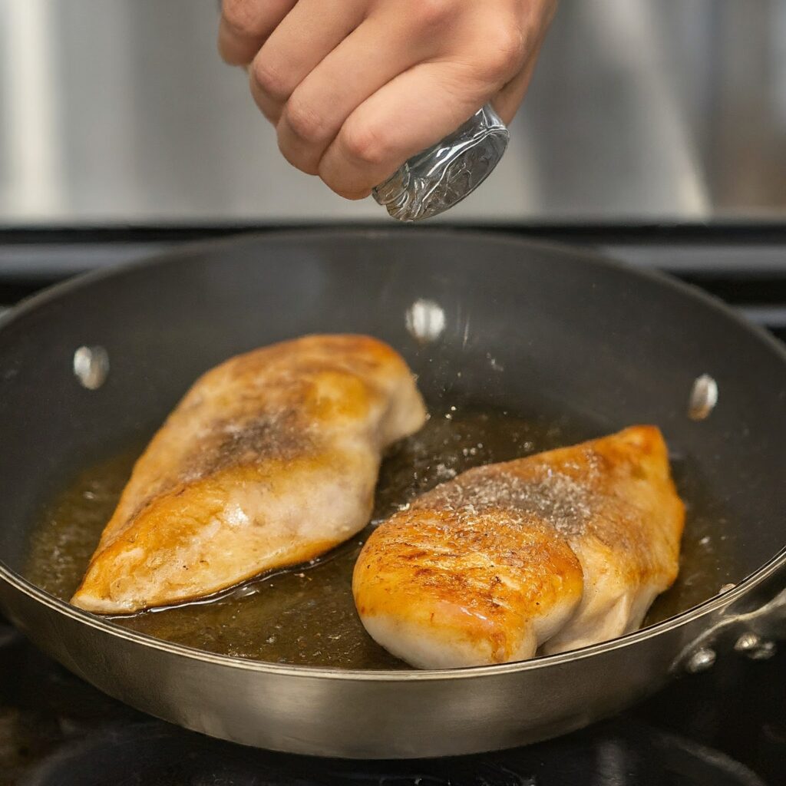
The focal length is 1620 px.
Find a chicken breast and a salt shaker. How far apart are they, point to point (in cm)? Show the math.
Chicken breast: at (254, 470), depth ≈ 59.0 cm
Salt shaker: at (446, 169), depth ≈ 51.9 cm
Offset in the image plane ≈ 12.1 cm
Depth offset = 59.0 - 51.9 = 7.1 cm
Total distance = √(offset in the image plane² + depth offset²) = √(12.1² + 7.1²) = 14.0 cm
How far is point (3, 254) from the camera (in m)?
0.733
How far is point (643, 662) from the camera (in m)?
0.480
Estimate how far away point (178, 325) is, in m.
0.703
